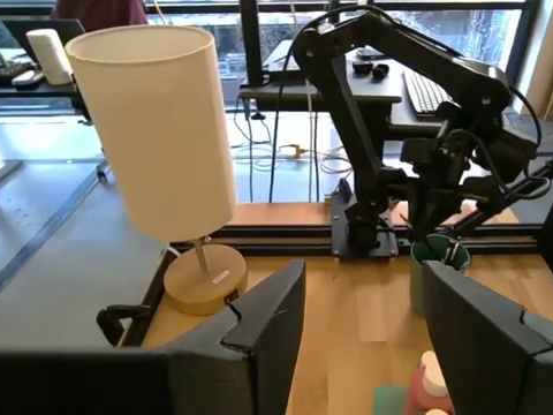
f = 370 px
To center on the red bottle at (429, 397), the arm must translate right.
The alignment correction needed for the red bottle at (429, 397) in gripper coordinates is 3.4 inches right and 9.2 inches down.
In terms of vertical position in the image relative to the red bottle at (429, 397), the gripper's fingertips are further up.
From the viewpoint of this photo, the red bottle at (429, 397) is 14.0 inches away.
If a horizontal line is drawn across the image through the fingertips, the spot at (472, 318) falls below it.
